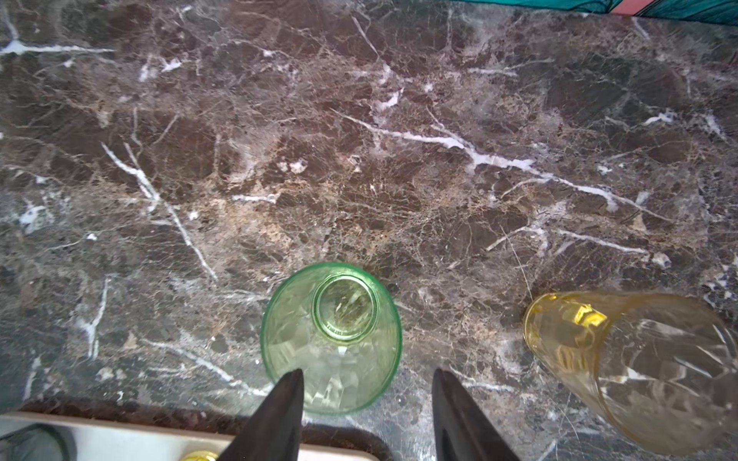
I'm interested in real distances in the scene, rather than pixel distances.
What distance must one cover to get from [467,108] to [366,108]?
0.098 m

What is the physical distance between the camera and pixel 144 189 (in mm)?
251

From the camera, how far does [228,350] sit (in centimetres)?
24.2

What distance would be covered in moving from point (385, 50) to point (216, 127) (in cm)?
17.9

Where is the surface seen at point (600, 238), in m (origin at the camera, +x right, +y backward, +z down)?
(0.218, -0.241, 0.000)

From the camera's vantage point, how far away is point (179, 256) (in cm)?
24.7

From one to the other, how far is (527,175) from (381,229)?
5.78 inches

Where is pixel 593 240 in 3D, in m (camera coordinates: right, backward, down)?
(0.212, -0.241, 0.002)

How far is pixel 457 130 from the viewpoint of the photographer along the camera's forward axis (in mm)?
248

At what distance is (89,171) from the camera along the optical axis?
253mm

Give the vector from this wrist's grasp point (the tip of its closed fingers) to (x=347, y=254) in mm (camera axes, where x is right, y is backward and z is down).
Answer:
(-16, -150, -36)

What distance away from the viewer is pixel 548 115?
0.247m

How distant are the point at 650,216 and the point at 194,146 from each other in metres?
0.437

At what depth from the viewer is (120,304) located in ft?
0.808

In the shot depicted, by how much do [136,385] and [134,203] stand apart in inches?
6.37

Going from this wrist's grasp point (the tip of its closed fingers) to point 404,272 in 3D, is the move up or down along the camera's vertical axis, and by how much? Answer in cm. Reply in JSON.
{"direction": "up", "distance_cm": 2.0}

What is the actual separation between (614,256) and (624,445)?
15.9 centimetres

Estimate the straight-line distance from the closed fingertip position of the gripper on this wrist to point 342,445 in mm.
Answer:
190

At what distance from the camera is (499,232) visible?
0.797ft

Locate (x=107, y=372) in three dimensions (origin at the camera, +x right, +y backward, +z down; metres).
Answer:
(-0.243, -0.243, 0.118)

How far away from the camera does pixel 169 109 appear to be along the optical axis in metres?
0.255

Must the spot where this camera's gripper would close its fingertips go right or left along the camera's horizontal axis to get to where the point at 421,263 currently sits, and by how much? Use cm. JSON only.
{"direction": "right", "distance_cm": 5.3}
